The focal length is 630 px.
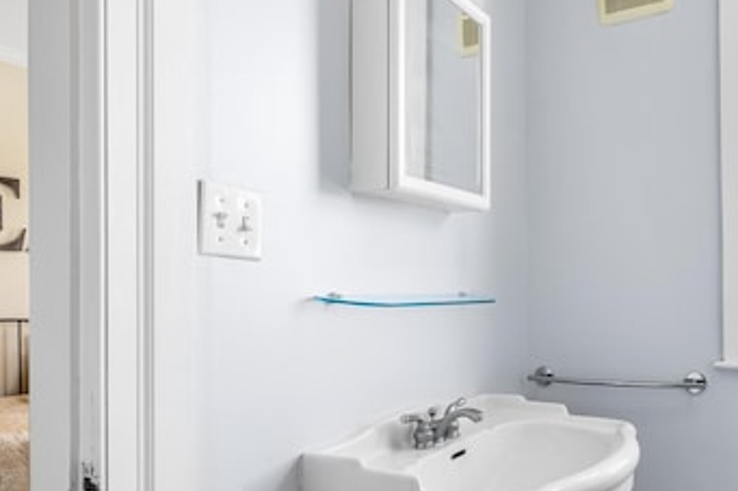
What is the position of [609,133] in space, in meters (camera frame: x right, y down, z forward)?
(0.70, -0.33, 1.78)

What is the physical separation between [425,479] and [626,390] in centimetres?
76

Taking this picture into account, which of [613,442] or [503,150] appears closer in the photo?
[613,442]

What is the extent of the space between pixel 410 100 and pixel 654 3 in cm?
87

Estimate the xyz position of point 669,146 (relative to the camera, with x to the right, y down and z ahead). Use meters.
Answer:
(0.83, -0.28, 1.66)

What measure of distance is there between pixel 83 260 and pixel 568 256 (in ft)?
4.37

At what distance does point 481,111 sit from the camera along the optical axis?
1582mm

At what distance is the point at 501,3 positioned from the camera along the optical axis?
6.14ft

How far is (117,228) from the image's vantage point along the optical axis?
938 millimetres

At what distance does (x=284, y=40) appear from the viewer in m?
1.22

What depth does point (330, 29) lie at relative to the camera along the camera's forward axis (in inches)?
51.9

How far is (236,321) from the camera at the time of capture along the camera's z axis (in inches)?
42.9

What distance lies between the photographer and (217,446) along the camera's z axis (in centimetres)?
105

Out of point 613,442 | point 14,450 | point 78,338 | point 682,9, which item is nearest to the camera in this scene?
point 78,338

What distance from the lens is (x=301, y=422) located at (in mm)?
1197

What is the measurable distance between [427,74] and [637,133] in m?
0.70

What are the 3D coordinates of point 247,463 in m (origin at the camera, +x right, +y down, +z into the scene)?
(-0.20, 0.37, 1.09)

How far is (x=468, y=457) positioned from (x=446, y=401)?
8.5 inches

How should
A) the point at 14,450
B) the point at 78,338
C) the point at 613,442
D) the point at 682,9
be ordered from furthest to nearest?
1. the point at 14,450
2. the point at 682,9
3. the point at 613,442
4. the point at 78,338

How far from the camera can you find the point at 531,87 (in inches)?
77.3

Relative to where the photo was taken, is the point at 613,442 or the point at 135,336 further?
the point at 613,442

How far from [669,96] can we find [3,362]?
3920mm

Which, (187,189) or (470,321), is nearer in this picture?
(187,189)
